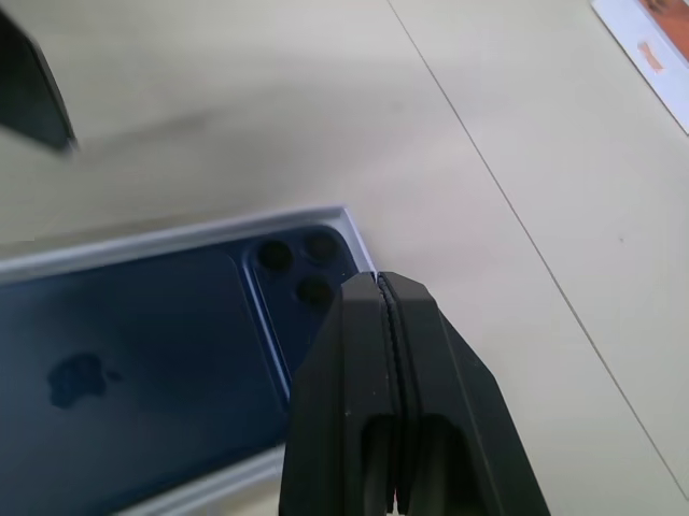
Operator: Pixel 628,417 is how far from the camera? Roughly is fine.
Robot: Around 21 cm
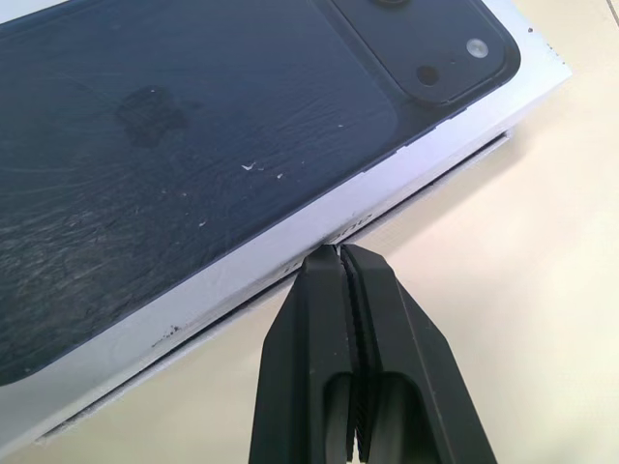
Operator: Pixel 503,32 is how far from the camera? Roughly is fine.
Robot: Around 11 cm
